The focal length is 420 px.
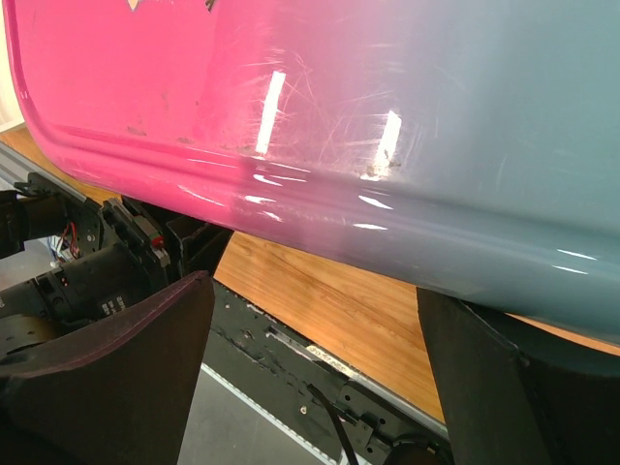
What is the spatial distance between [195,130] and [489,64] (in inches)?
3.81

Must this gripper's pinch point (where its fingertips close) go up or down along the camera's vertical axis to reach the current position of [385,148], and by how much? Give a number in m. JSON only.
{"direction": "up", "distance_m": 0.040}

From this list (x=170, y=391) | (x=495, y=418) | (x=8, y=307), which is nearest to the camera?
(x=495, y=418)

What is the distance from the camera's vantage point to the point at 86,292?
0.265 meters

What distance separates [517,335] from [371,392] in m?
0.353

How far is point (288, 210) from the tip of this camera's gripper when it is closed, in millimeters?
33

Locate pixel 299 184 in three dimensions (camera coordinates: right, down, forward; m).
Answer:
(-0.003, -0.015, 0.128)

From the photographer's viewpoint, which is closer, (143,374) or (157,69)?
(143,374)

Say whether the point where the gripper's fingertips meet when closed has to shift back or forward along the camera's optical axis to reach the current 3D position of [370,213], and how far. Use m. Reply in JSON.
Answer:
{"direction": "back", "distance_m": 0.033}

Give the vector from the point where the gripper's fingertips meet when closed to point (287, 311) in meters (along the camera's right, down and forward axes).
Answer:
(-0.022, 0.068, 0.300)

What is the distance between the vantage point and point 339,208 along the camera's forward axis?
12.1 centimetres

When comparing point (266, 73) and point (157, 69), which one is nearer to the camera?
point (266, 73)

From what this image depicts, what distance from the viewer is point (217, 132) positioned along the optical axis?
0.465 ft

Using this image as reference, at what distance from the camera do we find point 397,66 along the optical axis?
109 mm

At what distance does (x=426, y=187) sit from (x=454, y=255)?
0.020 metres

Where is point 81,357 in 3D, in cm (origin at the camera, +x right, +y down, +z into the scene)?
(-4.0, 2.2, 7.3)

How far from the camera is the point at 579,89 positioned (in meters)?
0.093

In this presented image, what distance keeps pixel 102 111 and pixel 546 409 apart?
182 millimetres

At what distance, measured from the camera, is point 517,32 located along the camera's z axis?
0.096 metres

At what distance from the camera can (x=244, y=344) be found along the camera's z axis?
48.9cm

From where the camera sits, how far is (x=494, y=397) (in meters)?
0.085

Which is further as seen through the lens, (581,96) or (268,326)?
(268,326)

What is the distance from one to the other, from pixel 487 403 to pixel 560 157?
59 mm

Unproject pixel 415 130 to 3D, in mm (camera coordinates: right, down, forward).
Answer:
(28, -27, 110)

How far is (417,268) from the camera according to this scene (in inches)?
4.41

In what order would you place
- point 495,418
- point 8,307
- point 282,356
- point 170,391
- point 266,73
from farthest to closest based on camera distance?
1. point 282,356
2. point 8,307
3. point 266,73
4. point 170,391
5. point 495,418
